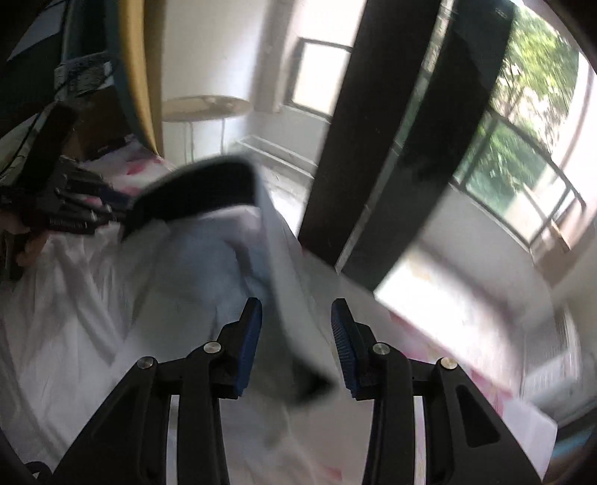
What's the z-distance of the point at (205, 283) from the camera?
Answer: approx. 7.0 inches
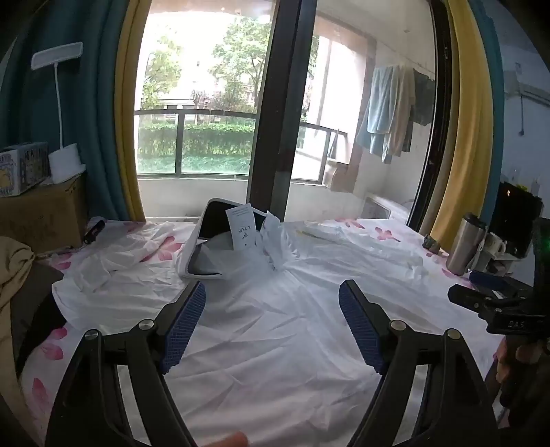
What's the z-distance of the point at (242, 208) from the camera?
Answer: approx. 16.2 inches
